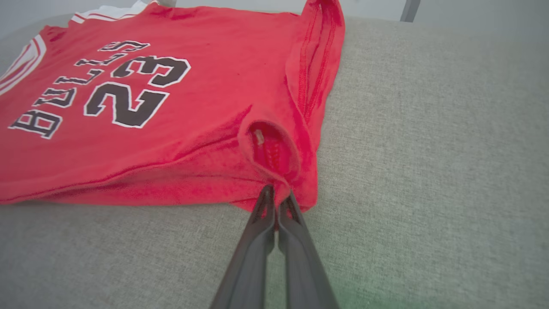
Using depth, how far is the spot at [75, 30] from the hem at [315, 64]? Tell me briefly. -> Around 353 mm, point to point.
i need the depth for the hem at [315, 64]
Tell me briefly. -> 194 mm.
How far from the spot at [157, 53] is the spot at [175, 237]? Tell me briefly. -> It comes to 197 mm.
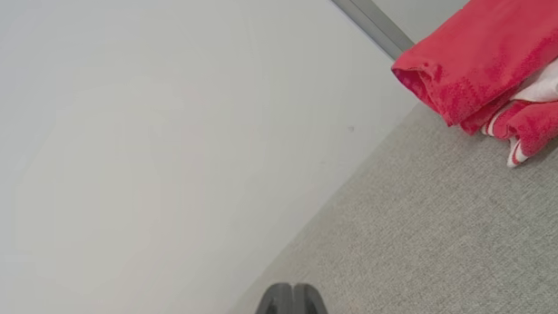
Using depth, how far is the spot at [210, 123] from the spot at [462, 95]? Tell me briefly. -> Around 387 mm, point to point.
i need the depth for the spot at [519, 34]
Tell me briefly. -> 259 mm.
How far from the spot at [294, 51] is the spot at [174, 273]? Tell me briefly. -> It comes to 339 mm.
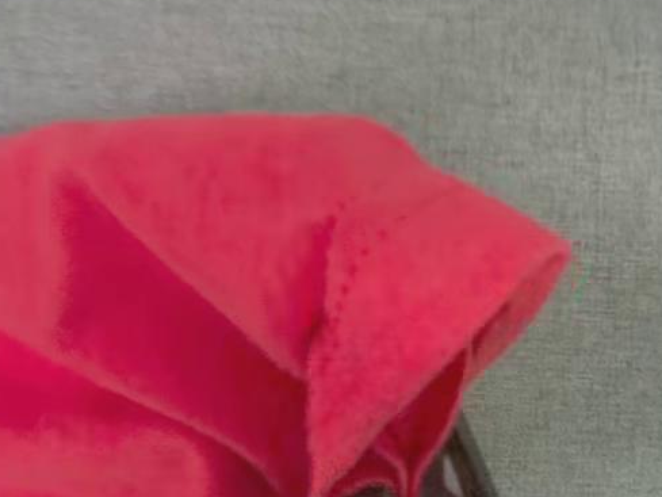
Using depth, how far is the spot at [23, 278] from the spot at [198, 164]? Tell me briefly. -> Around 43 mm, point to point.
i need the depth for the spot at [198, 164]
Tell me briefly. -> 137 mm.
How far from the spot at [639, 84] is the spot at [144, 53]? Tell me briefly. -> It comes to 119 mm.
